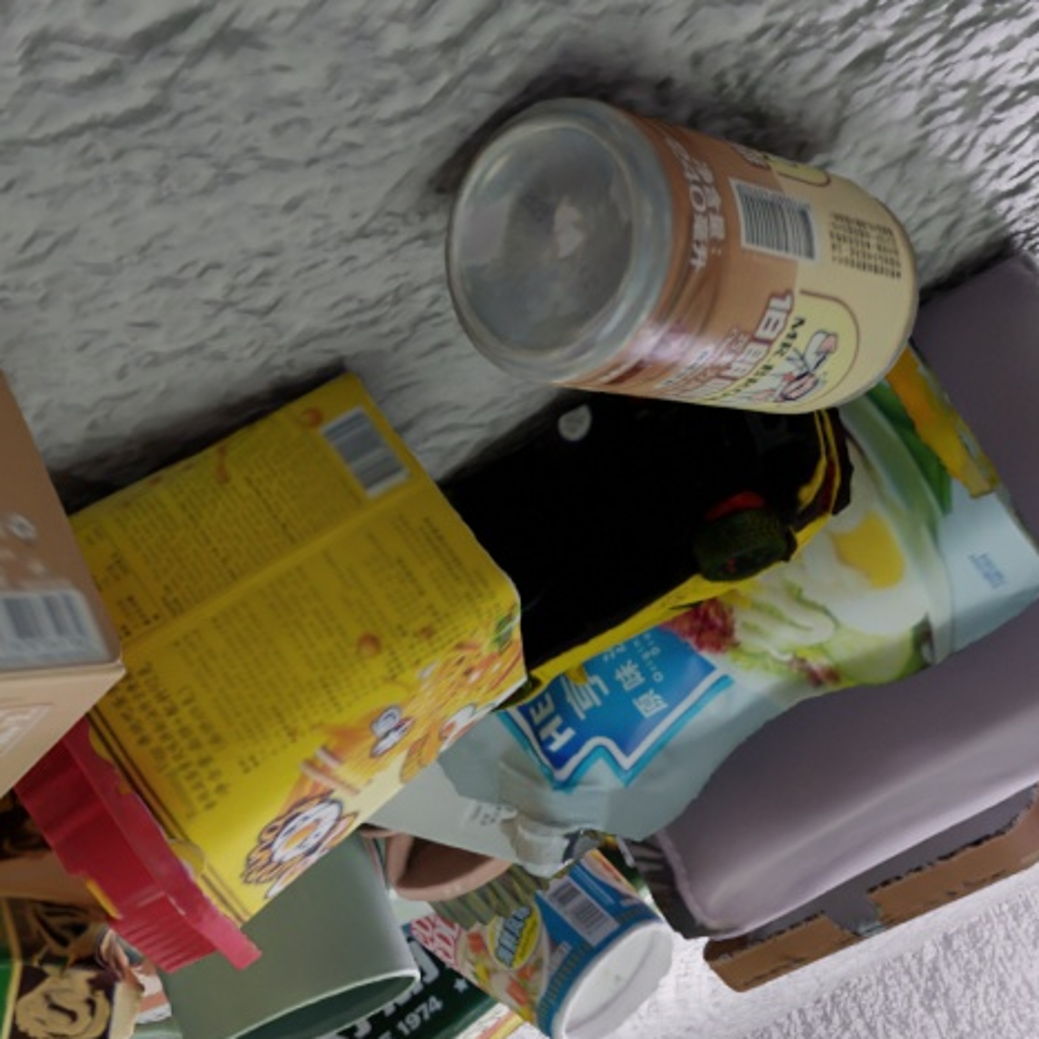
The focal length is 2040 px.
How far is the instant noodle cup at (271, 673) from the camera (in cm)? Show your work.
Edges: (36, 828), (456, 510)
True span ~ 13.3 cm
Span in the image = sqrt((456 - 36)**2 + (828 - 510)**2) = 527 px
Depth = focal length * true span / span in the image = 2040 * 13.3 / 527 = 51.5 cm
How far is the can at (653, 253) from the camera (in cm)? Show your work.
Edges: (453, 202), (909, 339)
True span ~ 10.8 cm
Span in the image = sqrt((909 - 453)**2 + (339 - 202)**2) = 476 px
Depth = focal length * true span / span in the image = 2040 * 10.8 / 476 = 46.3 cm
